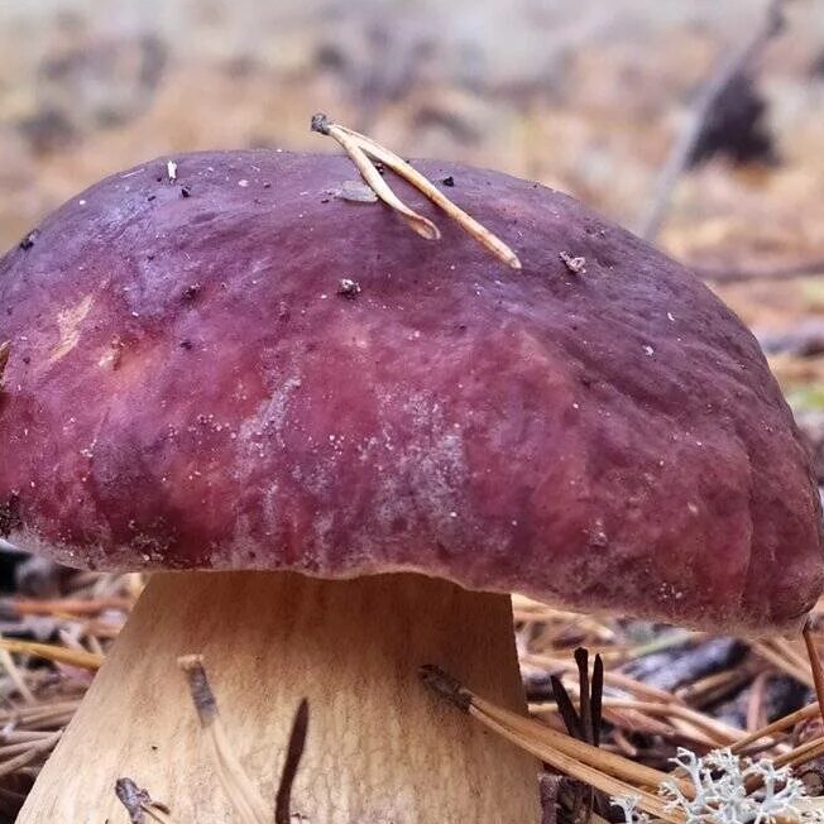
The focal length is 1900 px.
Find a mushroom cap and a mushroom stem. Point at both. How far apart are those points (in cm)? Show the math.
Mushroom cap: pixel (367, 401), depth ≈ 19.4 cm
Mushroom stem: pixel (350, 769), depth ≈ 22.0 cm
Difference in the image plane ≈ 4.0 cm
Depth difference = 22.0 - 19.4 = 2.6 cm
Total distance = sqrt(difference in the image plane^2 + depth difference^2) = sqrt(4.0^2 + 2.6^2) = 4.8 cm
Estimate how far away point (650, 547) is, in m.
0.198
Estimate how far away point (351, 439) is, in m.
0.193
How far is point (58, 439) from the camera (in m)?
0.199
